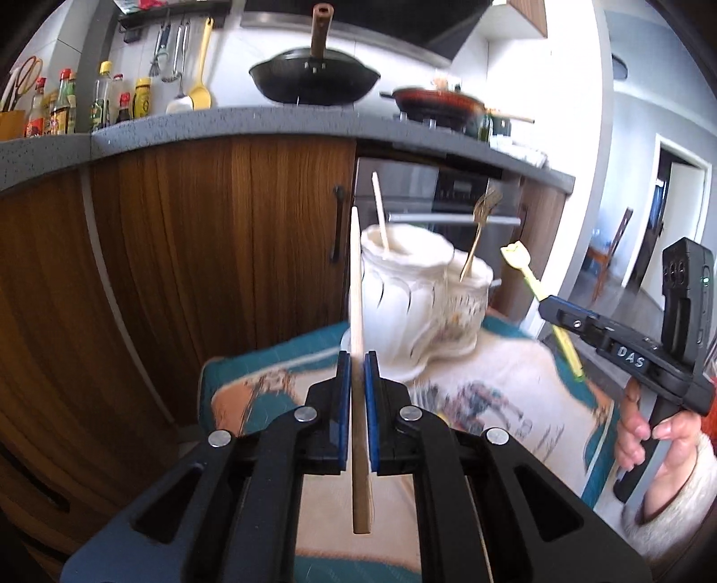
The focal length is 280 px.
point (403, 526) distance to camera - 15.7 centimeters
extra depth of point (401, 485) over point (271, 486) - 14.3 centimeters
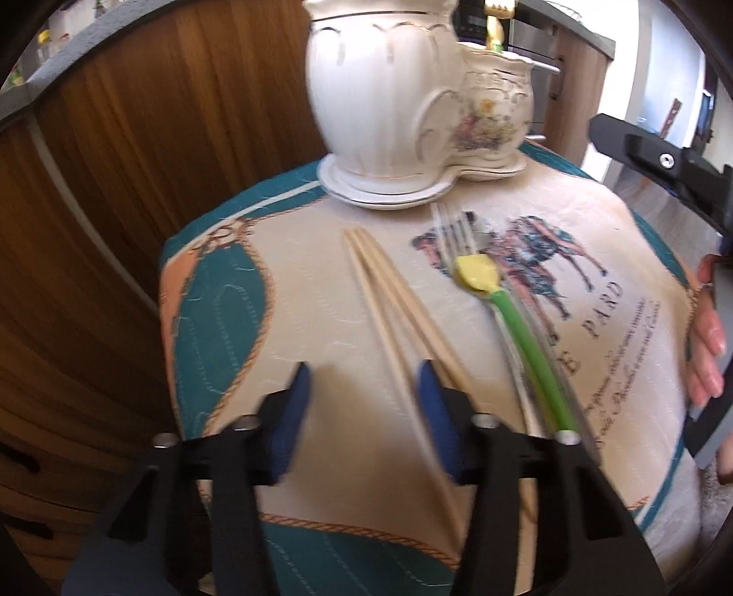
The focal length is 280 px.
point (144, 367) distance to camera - 35.4 centimeters
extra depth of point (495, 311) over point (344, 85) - 2.9 centimeters
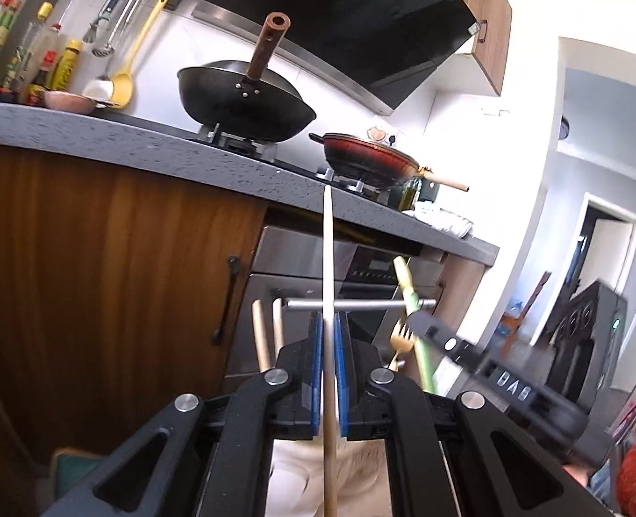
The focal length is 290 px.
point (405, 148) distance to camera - 132.0 centimeters
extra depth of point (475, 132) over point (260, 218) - 72.7 centimeters
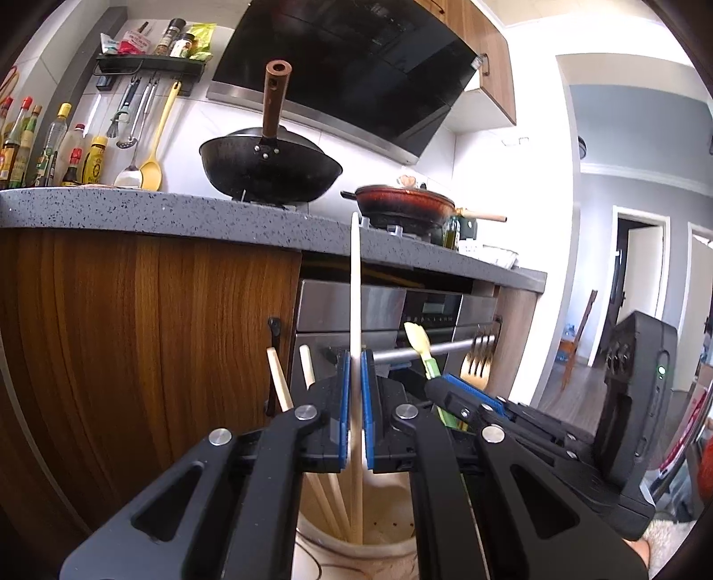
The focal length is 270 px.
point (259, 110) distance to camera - 74.0 centimeters
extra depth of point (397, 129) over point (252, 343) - 61.1 centimeters
